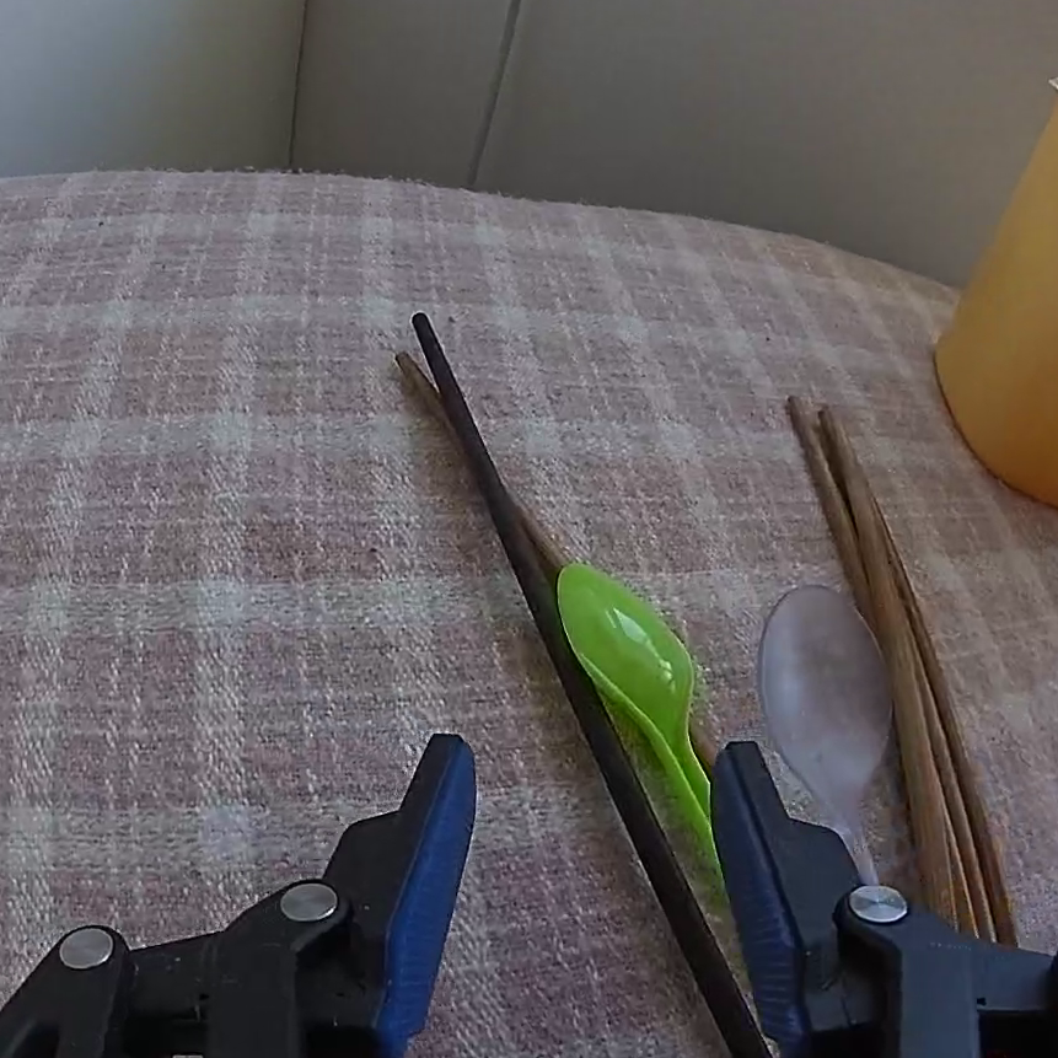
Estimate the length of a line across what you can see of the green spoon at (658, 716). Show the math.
Actual span ≈ 1.6 cm
Endpoints: (621, 737), (693, 697)
Span in the image = √((693 − 621)² + (737 − 697)²) = 82 px
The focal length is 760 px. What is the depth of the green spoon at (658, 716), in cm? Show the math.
Depth = focal length × actual span / span in the image = 760 × 1.6 / 82 = 14.8 cm
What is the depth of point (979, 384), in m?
0.247
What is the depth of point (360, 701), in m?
0.140
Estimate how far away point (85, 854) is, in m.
0.106
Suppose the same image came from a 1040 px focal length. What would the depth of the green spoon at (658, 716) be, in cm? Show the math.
Depth = focal length × actual span / span in the image = 1040 × 1.6 / 82 = 20.3 cm
